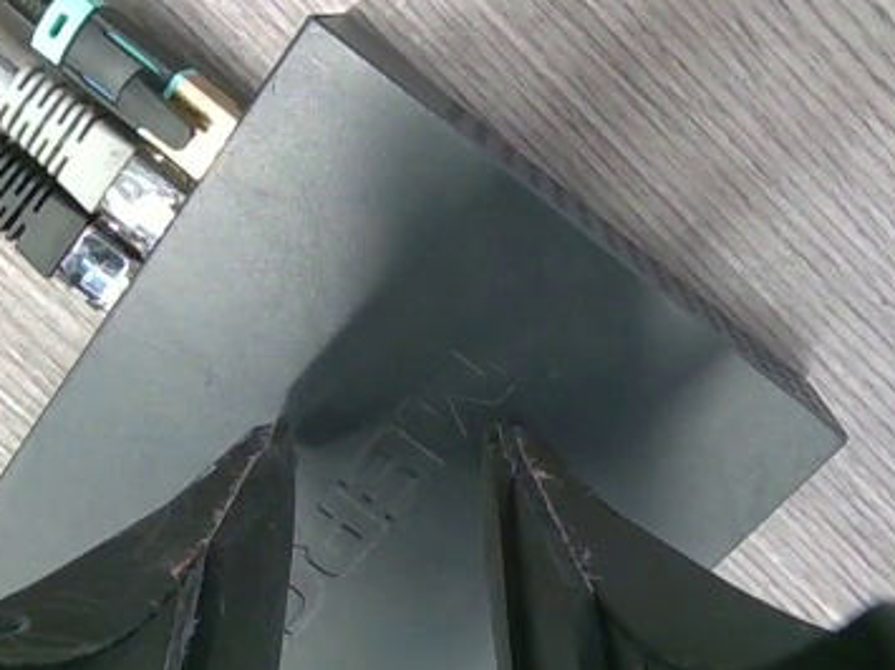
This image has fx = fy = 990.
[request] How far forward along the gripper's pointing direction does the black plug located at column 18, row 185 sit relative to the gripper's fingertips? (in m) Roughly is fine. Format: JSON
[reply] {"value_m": 0.04}
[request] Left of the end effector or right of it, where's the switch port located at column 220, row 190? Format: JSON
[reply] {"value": "left"}
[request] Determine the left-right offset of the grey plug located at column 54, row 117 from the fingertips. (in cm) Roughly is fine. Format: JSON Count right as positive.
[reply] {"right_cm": -5}
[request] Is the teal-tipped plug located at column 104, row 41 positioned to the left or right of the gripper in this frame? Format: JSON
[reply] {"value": "left"}
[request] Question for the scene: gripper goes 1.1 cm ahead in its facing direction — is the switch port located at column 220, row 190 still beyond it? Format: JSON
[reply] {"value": true}
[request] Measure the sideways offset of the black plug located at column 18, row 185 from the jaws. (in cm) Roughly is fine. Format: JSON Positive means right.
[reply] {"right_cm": -6}
